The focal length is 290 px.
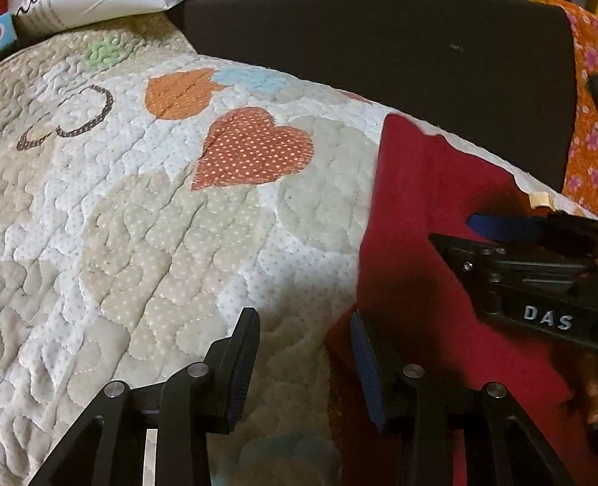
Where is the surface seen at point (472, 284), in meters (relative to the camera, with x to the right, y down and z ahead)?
(0.092, 0.021, 0.132)

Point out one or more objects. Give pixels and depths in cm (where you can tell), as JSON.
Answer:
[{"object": "dark red garment", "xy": [427, 243], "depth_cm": 15.7}, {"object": "dark cushion", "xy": [376, 48], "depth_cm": 28.9}, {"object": "orange flowered cloth", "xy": [592, 167]}, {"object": "heart-patterned quilt", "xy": [122, 224], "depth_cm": 14.5}]

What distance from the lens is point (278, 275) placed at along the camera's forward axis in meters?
0.148

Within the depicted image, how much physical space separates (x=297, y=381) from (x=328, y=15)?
38.8 centimetres

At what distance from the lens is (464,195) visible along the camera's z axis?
0.196 metres

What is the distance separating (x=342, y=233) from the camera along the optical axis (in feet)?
0.556

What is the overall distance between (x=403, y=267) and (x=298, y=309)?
62 mm

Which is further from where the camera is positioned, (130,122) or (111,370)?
(130,122)

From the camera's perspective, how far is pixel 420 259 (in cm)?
15.2

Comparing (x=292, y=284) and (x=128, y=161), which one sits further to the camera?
(x=128, y=161)

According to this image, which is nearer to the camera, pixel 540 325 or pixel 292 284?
pixel 540 325

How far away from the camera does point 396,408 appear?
6.6 centimetres

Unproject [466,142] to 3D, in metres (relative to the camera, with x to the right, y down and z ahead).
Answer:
(0.205, -0.126, 0.295)

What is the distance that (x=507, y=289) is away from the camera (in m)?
0.106

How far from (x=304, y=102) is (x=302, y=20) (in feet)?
0.525

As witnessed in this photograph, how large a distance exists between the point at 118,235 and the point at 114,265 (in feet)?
0.063

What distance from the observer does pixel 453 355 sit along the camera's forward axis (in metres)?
0.127

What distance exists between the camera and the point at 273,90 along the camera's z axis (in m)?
0.257
